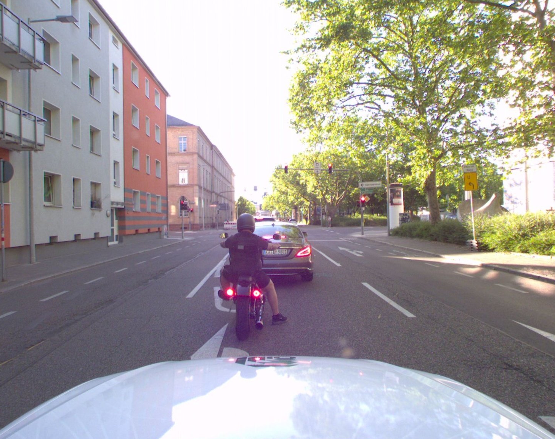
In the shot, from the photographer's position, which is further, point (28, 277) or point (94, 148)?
point (94, 148)

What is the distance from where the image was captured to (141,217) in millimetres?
24734

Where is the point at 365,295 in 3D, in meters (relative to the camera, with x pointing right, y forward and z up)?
(1.69, 7.32, -1.45)

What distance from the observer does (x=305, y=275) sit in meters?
8.86

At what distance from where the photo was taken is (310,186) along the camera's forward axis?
5884cm

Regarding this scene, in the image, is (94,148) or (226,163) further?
(226,163)

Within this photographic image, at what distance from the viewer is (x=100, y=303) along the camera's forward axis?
7.09 m

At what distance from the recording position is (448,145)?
21.2 m

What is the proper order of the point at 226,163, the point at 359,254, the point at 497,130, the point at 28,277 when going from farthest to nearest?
the point at 226,163
the point at 497,130
the point at 359,254
the point at 28,277

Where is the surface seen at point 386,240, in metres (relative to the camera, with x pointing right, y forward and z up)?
(6.51, 22.57, -1.26)

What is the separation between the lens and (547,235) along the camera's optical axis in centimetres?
1232

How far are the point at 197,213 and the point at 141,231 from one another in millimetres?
23686

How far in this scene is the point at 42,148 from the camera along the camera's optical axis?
12.0 meters

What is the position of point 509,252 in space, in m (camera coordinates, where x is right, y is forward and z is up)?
(8.30, 13.70, -1.17)

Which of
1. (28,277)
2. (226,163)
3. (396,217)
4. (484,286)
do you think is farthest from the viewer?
(226,163)

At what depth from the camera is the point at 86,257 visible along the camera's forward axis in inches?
591

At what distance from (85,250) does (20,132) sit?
7747mm

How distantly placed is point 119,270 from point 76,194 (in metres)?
7.09

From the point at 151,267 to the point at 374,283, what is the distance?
290 inches

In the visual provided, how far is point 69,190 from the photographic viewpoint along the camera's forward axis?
1560 centimetres

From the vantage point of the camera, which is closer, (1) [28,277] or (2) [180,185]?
(1) [28,277]

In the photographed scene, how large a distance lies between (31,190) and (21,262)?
8.33 ft

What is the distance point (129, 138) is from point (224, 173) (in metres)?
53.7
